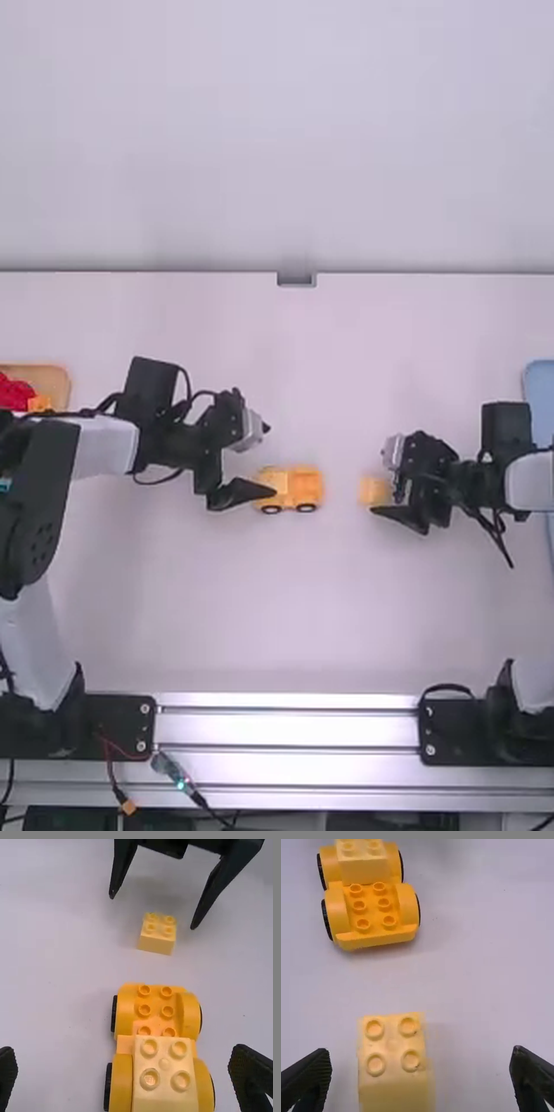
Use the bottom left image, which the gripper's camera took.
[request] The pale yellow block at pixel [164, 1097] is how far from the camera, in cm?
[reply] Its depth is about 11.1 centimeters.
[request] pointing line of jaws within 2 centimeters of the pale yellow block at pixel [164, 1097]
Answer yes or no.
[reply] no
